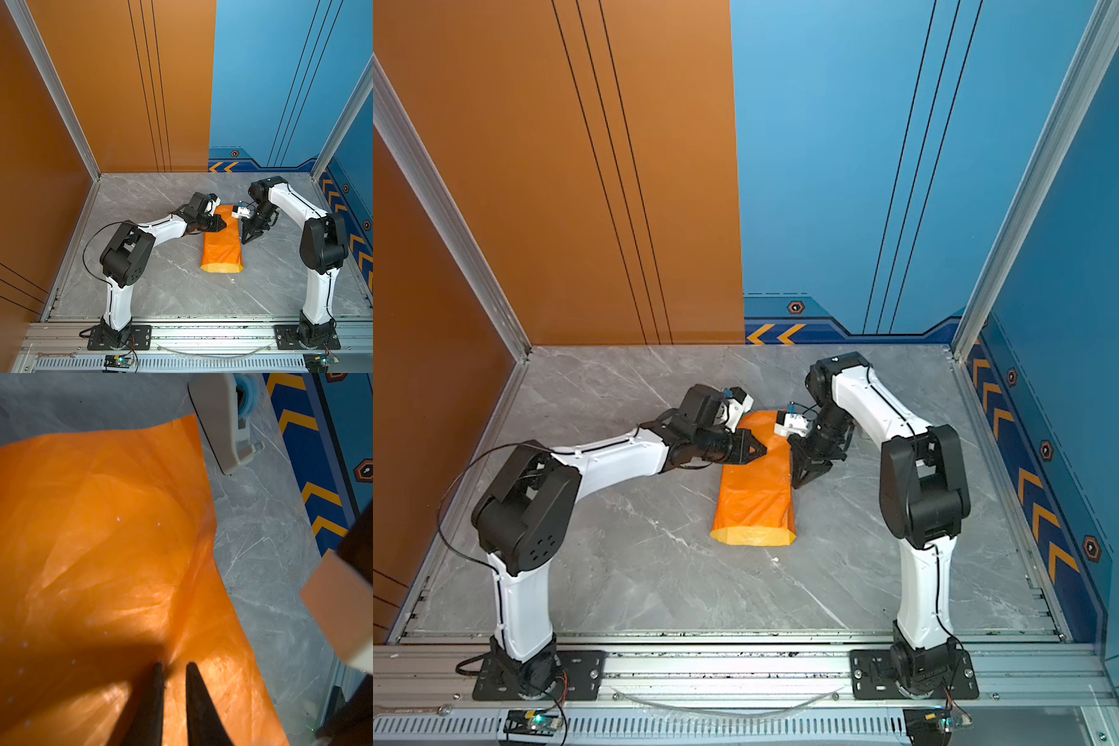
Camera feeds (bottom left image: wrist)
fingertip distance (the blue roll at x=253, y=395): 11.3 in.
